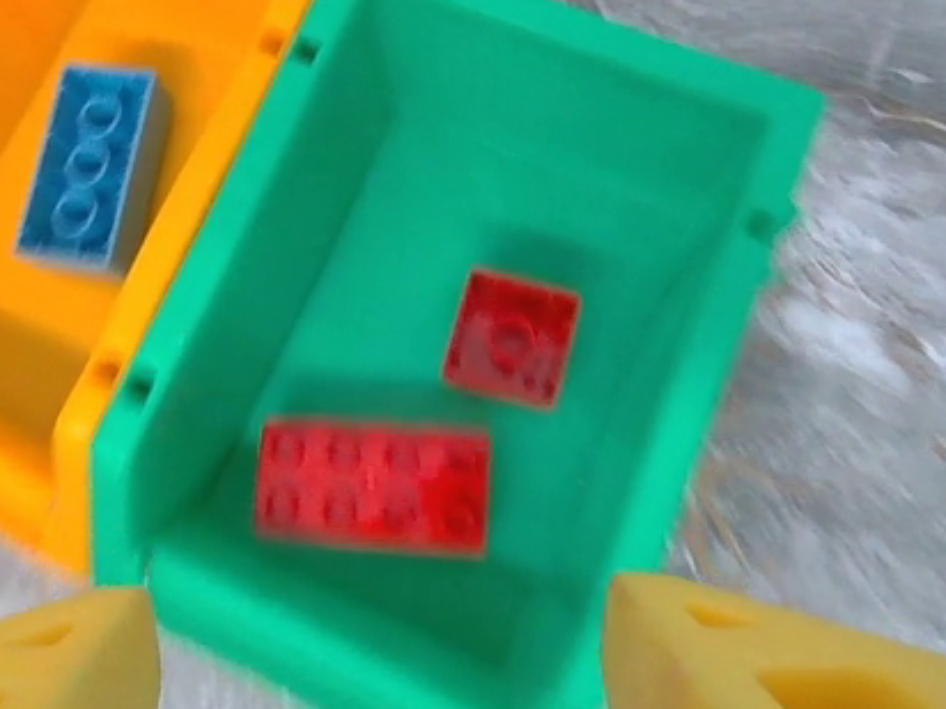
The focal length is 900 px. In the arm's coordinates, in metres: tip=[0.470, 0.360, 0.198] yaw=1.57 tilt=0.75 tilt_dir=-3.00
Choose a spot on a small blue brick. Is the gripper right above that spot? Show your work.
Small blue brick: pixel (97, 173)
Spot straight below the gripper: (456, 578)
Gap right in the image: about -0.106 m
Gap up in the image: about 0.124 m
Image right, in the arm's axes = (cos(yaw), sin(yaw)) = (cos(1.57), sin(1.57)) = (0.001, 1.000)
Image up, in the arm's axes = (-sin(yaw), cos(yaw)) = (-1.000, 0.001)
Move = gap right * image right + gap up * image up = -0.106 * (0.001, 1.000) + 0.124 * (-1.000, 0.001) = (-0.124, -0.106) m
New position = tip + move = (0.470, 0.360) + (-0.124, -0.106) = (0.346, 0.254) m
Length of the move = sqrt((-0.124)^2 + (-0.106)^2) = 0.163 m
Lined up (within 0.02 m)? 0.163 >= 0.02, so no
